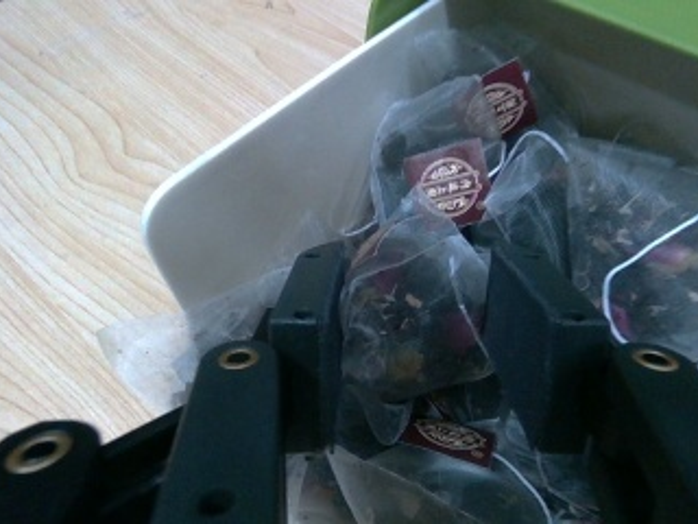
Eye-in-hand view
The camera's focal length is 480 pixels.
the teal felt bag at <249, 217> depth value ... not in frame
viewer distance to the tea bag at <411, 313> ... 10.2 centimeters
